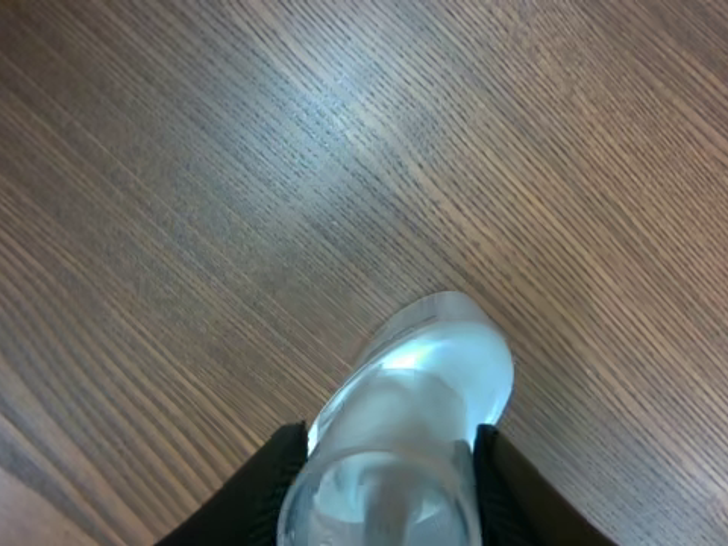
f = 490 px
### what is distance of the point at <273, 316> to the camera
(A) 4 inches (B) 8 inches (C) 2 inches (D) 1 inch
(B)

### Report the depth value at the point at <169, 439>.
(A) 13 inches (B) 18 inches (C) 9 inches
(C)

### Distance of the point at <557, 84> from the lens?
(A) 8 inches (B) 28 inches (C) 15 inches
(A)

### What's the camera's distance to the point at <501, 135>?
(A) 5 inches (B) 4 inches (C) 11 inches (D) 8 inches
(D)

### what depth is the point at <106, 85> at
(A) 6 inches (B) 8 inches (C) 17 inches (D) 12 inches
(B)

### Compute the depth of the point at <463, 135> in camera coordinates.
(A) 13 inches (B) 23 inches (C) 39 inches (D) 8 inches
(D)

### What's the distance between the point at <58, 94> and the point at <501, 135>?
(A) 5 inches (B) 7 inches
(B)

